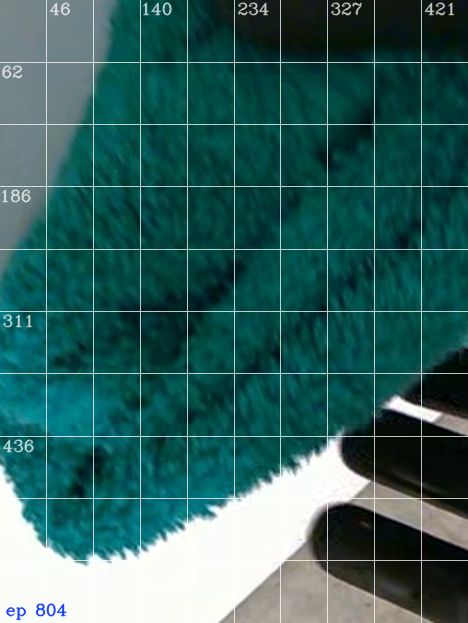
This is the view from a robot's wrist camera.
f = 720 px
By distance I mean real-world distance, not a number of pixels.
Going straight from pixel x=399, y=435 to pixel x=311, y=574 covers forty-five centimetres.
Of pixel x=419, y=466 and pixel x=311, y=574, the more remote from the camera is pixel x=311, y=574.
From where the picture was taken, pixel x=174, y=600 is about thirty-nine centimetres away.
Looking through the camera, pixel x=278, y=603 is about fifty-four centimetres away.
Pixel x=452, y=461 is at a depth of thirteen centimetres.
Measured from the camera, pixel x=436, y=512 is fifty-seven centimetres away.
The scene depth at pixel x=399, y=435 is fourteen centimetres.
